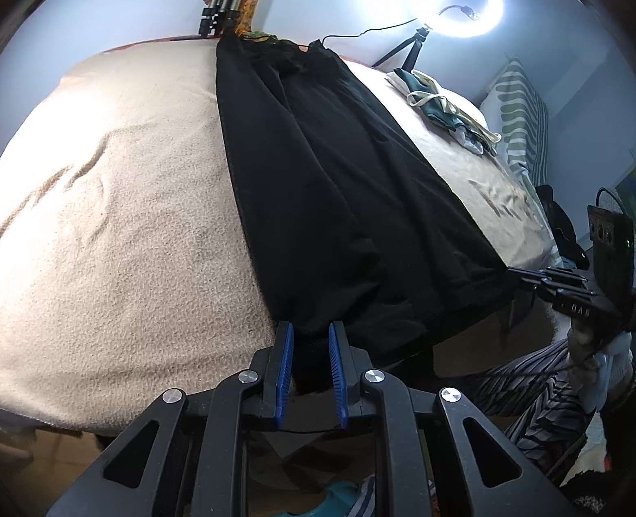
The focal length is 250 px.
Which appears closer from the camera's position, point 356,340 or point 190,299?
point 190,299

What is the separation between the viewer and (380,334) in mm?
148

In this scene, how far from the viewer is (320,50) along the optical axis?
0.362m

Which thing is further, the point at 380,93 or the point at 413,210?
the point at 380,93

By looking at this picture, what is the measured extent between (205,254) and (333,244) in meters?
0.080

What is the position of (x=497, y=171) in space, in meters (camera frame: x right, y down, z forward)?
(0.441, -0.213, 0.467)

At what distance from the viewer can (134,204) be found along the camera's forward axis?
12.3 centimetres

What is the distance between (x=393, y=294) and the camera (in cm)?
16.6

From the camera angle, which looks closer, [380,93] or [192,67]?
[192,67]

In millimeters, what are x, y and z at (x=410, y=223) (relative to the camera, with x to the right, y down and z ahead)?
(80, -31, 204)

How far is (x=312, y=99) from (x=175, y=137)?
0.555 ft

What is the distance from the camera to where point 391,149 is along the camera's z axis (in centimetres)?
24.3

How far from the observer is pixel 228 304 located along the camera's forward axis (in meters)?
0.122

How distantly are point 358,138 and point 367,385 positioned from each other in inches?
9.45

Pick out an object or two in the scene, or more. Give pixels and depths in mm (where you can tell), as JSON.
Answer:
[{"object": "striped pillow", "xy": [519, 115]}, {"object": "bed", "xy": [112, 205], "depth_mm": 116}, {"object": "ring light", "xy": [474, 18]}, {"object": "long black garment", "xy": [336, 189], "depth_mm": 184}]

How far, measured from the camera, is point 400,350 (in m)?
0.147

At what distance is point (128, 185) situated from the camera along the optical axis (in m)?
0.127

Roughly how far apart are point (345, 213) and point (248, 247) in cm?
7.4
